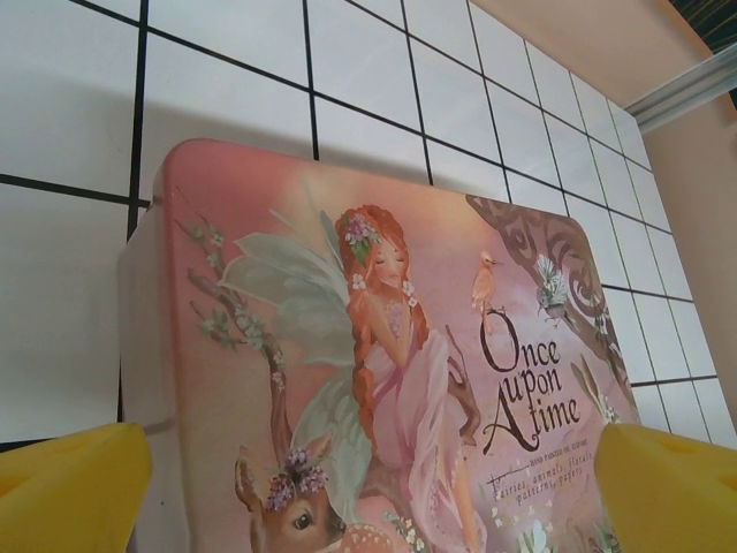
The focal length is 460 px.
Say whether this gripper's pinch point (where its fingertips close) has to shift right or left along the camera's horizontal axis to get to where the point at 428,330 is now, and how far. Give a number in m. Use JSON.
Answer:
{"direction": "right", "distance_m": 0.022}

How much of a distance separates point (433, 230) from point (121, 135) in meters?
0.150

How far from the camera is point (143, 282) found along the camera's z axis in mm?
143

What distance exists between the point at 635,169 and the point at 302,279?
0.649 meters

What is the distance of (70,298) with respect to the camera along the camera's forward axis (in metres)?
0.177

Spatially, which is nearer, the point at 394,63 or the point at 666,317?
the point at 394,63

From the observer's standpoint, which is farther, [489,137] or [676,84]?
[676,84]

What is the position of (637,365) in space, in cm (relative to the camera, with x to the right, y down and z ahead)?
(27.4, 8.7, 45.6)

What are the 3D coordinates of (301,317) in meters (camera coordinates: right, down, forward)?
(-0.020, 0.012, 0.137)

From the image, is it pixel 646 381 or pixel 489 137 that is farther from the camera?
pixel 646 381

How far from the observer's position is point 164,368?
121 mm

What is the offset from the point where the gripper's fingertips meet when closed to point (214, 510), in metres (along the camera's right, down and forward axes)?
(-0.037, 0.021, 0.013)

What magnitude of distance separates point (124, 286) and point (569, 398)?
0.659ft

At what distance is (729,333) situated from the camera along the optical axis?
2.027ft

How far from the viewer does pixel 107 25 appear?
0.220 meters

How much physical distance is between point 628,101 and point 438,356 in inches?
29.10

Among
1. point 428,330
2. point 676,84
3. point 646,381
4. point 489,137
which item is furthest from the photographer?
point 676,84

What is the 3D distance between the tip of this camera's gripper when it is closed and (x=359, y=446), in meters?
0.046

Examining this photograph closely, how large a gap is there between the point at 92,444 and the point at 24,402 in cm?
10.8

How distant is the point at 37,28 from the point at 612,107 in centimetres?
68.5

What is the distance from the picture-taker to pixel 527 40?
537mm

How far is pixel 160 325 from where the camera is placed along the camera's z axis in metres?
0.123

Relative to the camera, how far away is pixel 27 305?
6.61 inches

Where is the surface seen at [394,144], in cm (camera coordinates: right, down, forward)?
(2.0, -9.6, 32.7)

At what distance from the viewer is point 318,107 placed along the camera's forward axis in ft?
0.956

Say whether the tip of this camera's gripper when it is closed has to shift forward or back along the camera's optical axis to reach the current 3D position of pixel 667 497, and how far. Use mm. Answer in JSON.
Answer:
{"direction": "back", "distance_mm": 20}

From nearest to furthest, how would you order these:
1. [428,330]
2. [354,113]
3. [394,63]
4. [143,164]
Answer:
[428,330] → [143,164] → [354,113] → [394,63]
